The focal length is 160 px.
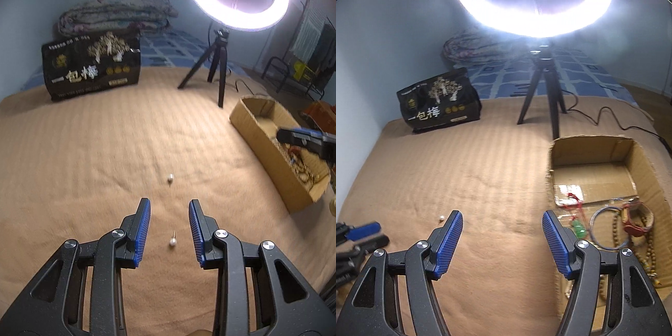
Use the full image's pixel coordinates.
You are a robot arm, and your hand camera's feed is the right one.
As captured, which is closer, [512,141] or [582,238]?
[582,238]

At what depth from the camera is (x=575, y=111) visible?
0.370 meters

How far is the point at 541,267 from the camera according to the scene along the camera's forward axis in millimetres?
179

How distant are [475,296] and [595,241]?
7.21 inches

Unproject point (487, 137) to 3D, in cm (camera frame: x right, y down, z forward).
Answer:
(-3.9, -7.1, 36.4)

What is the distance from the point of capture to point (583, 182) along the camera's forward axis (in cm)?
23.8

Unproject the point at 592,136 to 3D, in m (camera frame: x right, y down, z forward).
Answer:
(0.140, -0.050, 0.222)

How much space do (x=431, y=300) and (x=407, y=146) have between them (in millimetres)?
475

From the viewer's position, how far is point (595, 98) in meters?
0.399

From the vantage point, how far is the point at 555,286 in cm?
15.8

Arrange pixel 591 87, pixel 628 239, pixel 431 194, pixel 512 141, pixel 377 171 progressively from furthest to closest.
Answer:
pixel 591 87 → pixel 377 171 → pixel 512 141 → pixel 431 194 → pixel 628 239

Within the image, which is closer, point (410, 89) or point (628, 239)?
point (628, 239)

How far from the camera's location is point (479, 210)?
0.825ft

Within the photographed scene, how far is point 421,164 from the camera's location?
0.351 metres

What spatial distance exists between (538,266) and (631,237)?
0.147m

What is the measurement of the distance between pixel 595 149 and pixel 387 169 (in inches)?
20.17

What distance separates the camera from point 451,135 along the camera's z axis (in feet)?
1.314
